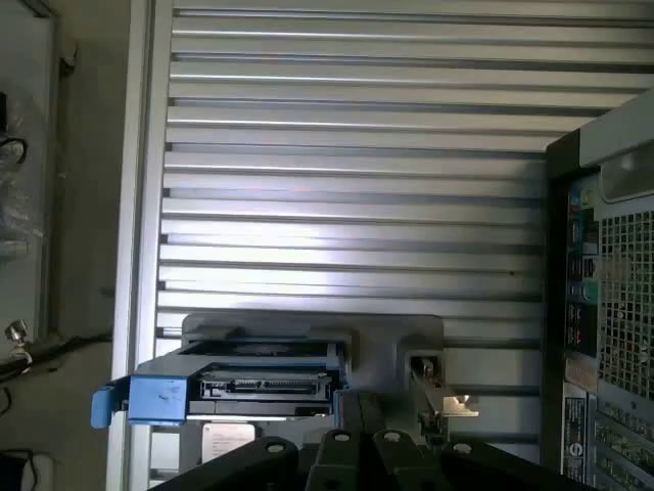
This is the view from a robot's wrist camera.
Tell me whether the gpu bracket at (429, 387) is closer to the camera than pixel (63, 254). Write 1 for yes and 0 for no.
1

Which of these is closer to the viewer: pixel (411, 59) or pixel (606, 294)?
pixel (606, 294)

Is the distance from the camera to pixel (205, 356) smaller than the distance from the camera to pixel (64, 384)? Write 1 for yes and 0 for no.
1

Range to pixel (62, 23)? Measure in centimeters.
118.4

